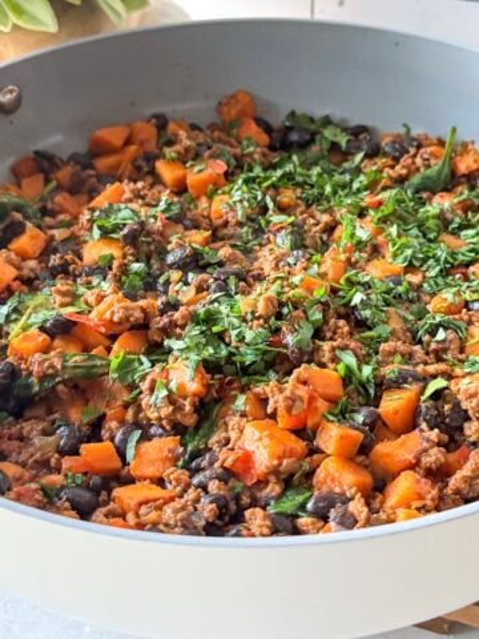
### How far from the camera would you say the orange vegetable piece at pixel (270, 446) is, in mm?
Approximately 495 millimeters

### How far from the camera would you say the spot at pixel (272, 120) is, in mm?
Approximately 669 millimeters

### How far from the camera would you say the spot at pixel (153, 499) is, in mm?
Approximately 492 millimeters

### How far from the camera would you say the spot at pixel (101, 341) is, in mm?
Approximately 545 millimeters

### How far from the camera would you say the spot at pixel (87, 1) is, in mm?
Approximately 657 millimeters

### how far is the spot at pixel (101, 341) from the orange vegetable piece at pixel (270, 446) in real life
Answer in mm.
Approximately 86 millimeters

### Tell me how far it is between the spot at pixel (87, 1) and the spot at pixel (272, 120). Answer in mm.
Approximately 97 millimeters

